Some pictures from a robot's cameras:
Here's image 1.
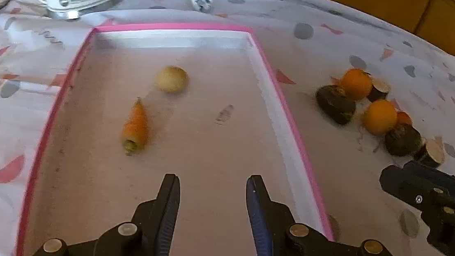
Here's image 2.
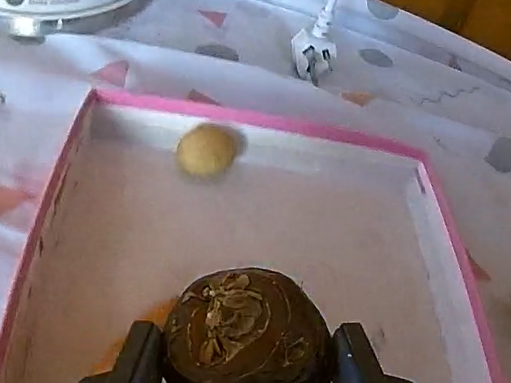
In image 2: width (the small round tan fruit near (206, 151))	3.2 cm
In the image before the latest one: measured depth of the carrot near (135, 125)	18.1 cm
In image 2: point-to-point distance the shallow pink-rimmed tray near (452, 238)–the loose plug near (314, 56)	17.8 cm
